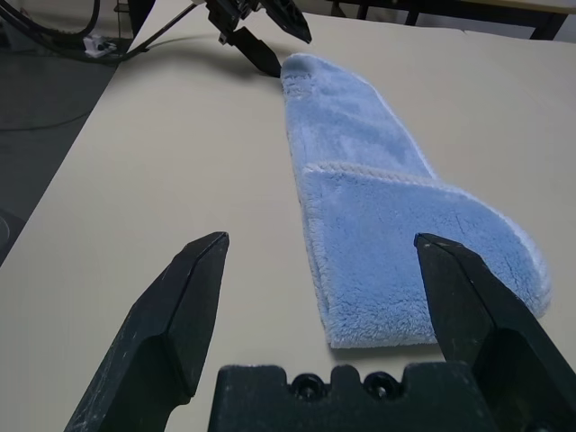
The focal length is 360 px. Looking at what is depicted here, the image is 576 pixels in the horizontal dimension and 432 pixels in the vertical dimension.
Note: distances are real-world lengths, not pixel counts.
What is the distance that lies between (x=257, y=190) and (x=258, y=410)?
220mm

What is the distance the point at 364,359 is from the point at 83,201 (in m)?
0.20

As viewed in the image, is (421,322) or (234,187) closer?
(421,322)

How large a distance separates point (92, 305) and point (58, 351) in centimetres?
2.6

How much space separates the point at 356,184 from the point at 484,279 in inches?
6.83

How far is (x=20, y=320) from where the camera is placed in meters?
0.18

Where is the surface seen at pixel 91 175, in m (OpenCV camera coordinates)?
(-0.141, -0.029, 0.258)

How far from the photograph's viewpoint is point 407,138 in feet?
1.12

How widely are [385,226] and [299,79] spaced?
234 mm

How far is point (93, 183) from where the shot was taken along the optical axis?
25.2 cm

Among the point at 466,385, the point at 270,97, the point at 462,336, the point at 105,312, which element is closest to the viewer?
the point at 466,385

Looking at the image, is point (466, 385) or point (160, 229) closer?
point (466, 385)

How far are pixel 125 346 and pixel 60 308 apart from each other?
0.14m

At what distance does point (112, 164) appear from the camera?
10.61 inches

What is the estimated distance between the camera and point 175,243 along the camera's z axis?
22.5 cm

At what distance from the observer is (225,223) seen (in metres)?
0.24

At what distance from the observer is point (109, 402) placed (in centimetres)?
6.3

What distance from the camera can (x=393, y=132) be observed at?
0.34 metres

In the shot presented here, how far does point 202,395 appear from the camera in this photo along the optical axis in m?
0.16

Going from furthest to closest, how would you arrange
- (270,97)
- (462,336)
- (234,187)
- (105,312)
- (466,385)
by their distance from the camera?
(270,97) → (234,187) → (105,312) → (462,336) → (466,385)

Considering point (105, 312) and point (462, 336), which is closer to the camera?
point (462, 336)

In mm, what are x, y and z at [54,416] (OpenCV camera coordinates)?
(-99, 86, 151)

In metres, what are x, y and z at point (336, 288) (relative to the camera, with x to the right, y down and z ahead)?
(0.029, 0.041, 0.202)
